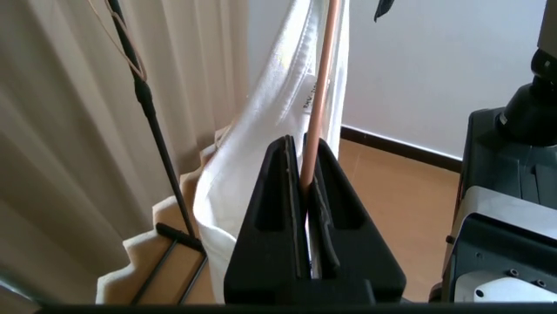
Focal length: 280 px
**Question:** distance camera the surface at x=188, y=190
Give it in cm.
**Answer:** Somewhere near 144.1cm.

